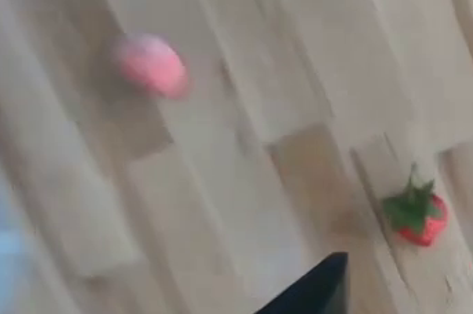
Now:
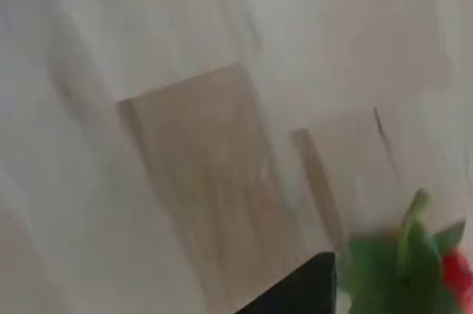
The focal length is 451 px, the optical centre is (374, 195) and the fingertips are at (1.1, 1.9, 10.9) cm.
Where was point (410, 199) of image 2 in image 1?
[407, 175]
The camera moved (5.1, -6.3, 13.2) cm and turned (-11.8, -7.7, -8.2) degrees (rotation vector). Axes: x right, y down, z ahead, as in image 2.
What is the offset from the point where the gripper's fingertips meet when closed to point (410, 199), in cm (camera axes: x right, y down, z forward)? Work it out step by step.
Match in image 1: (407, 175)
Lens distortion: small
Without the rotation = (407, 175) rotated by (11.8, 7.7, 8.2) degrees = (480, 88)
Shift in y = 88 - 199 = -111 px
Pixels from centre = 88 - 195 = -107 px
Depth = (focal length × move down - pixels from centre × move ahead) / shift = (451 × (-6.3) - (-107) × 13.2) / (-111) = (-2841.3 - (-1412.4)) / (-111) = -1428.9 / (-111) = 12.9 cm
Right of the camera = (x - centre x) × depth / focal length = (410 - 374) × 12.9 / 451 = 1.0 cm
Down from the camera = (y - centre y) × depth / focal length = (199 - 195) × 12.9 / 451 = 0.1 cm
From the fingertips = (right, down, depth) - fingertips = (1.0, 0.1, 12.9) - (1.1, 1.9, 10.9) = (-0.1, -1.8, 2.0) cm
Between the fingers? no
